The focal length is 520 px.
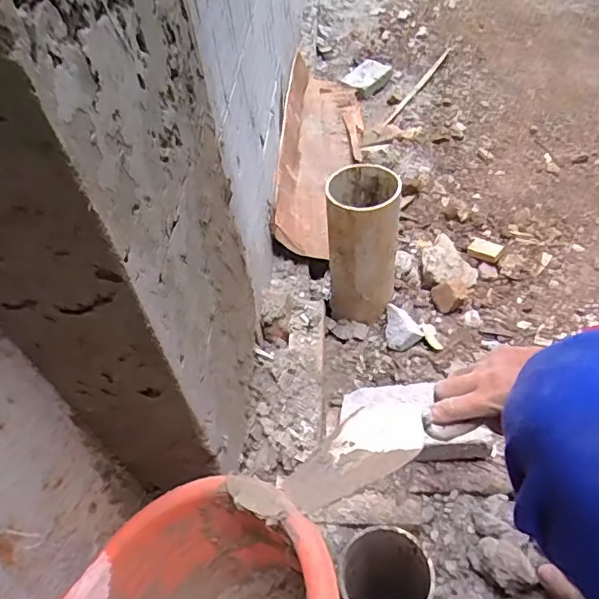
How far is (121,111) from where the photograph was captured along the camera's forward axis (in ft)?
1.099

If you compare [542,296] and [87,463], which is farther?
[542,296]

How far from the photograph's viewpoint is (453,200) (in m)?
1.151

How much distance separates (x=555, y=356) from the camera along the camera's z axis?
300mm

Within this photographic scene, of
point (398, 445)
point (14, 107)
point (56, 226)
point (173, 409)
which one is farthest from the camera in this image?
point (173, 409)

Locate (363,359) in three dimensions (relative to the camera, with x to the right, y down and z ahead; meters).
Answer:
(0.112, 0.105, 0.912)

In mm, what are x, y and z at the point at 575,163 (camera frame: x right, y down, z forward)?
(637, -314, 1201)

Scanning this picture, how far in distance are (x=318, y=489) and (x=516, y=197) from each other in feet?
3.043

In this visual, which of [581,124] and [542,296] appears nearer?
[542,296]

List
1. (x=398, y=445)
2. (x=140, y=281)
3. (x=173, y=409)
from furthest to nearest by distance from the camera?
(x=173, y=409) → (x=398, y=445) → (x=140, y=281)

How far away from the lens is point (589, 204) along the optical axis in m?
1.111

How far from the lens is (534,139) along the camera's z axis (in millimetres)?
1303

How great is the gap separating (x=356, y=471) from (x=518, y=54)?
155.8 cm

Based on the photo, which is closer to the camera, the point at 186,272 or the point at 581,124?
the point at 186,272

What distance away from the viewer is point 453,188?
1185 millimetres

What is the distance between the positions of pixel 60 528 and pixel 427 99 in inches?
53.32

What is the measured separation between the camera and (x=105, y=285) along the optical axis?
343 mm

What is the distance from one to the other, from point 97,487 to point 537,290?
81.0 centimetres

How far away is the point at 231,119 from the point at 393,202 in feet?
0.842

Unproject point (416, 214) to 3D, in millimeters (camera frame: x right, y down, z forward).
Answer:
(257, -186, 1137)

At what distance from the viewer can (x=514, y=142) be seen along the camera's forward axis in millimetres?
1293

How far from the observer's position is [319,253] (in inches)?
41.62

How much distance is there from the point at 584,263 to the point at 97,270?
0.968 meters
